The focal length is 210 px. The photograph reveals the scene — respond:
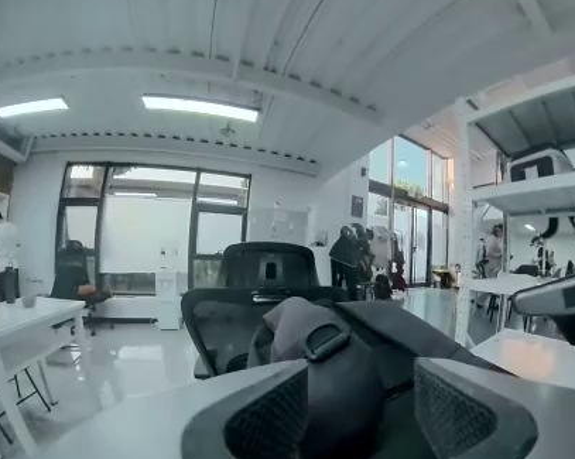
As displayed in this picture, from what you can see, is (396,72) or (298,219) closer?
(396,72)

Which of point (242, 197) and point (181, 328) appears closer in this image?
point (181, 328)

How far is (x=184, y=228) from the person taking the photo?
4017mm

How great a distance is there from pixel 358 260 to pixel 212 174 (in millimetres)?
3127

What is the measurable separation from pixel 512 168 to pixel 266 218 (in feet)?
10.763

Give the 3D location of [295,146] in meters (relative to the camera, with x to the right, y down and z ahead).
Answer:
(0.103, -1.467, 3.773)

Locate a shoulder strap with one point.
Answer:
(336, 389)

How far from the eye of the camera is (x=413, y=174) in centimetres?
546.2

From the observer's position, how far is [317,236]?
156.03 inches

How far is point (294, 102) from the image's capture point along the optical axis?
262.4 cm

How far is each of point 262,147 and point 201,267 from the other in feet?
7.960

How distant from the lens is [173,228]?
3.958 metres

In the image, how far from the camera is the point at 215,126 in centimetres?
337.5

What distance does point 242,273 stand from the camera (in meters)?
0.663

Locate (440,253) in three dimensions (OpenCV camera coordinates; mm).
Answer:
(4677, 652, 5450)

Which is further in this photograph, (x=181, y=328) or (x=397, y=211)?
(x=397, y=211)

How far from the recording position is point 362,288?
380.5 cm

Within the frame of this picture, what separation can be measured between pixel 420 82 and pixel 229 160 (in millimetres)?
3401
